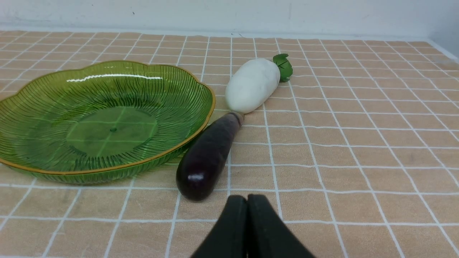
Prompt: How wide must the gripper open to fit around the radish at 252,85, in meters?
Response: 0.058 meters.

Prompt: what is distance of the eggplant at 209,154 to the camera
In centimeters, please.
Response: 30.4 centimeters.

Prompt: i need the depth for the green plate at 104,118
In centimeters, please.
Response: 41.9 centimeters.

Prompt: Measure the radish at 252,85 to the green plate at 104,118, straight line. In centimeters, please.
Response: 19.6 centimeters.

